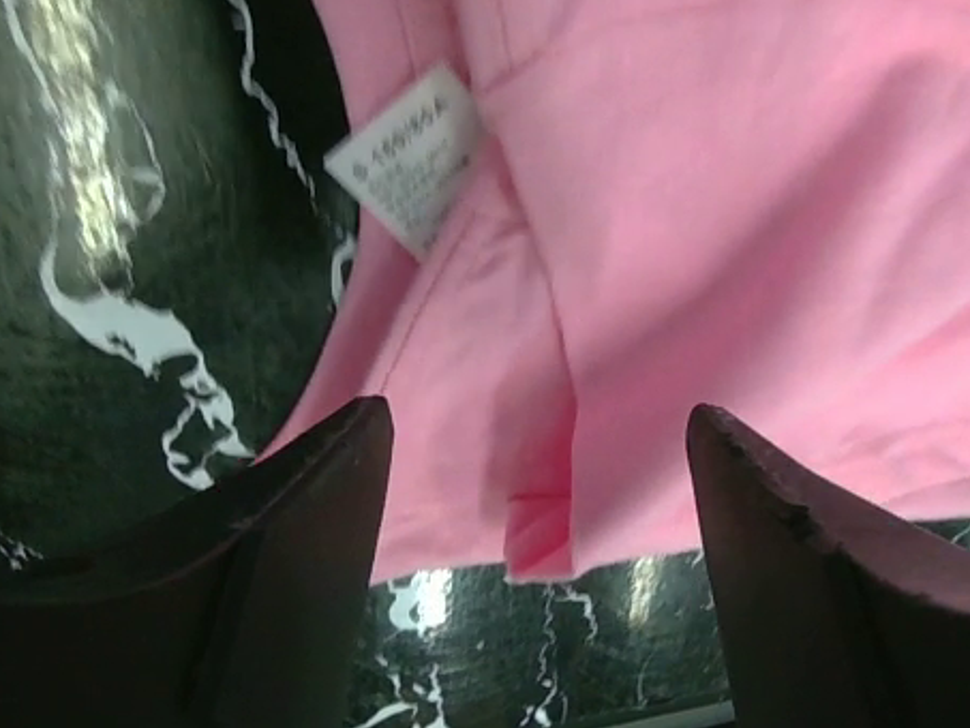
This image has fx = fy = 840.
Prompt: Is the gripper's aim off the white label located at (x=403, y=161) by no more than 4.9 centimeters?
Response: Yes.

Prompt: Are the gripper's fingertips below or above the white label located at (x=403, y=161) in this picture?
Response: Below.

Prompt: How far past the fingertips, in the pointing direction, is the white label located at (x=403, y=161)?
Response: 46 millimeters.

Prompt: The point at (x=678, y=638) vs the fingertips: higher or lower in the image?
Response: Lower.

